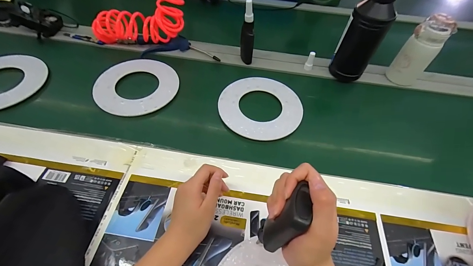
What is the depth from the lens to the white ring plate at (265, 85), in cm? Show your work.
Edges: (217, 108), (303, 108)
Real span parallel to the image plane ≈ 19.8 cm
Apparent span = 303 − 217 = 86 px
Focal length ≈ 230 px
Depth = focal length × real span ÷ apparent span = 230 × 19.8 ÷ 86 = 53.0 cm
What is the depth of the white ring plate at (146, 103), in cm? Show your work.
Edges: (93, 98), (178, 77)
Real span parallel to the image plane ≈ 21.0 cm
Apparent span = √((178 − 93)² + (98 − 77)²) = 88 px
Depth = focal length × real span ÷ apparent span = 230 × 21.0 ÷ 88 = 54.9 cm
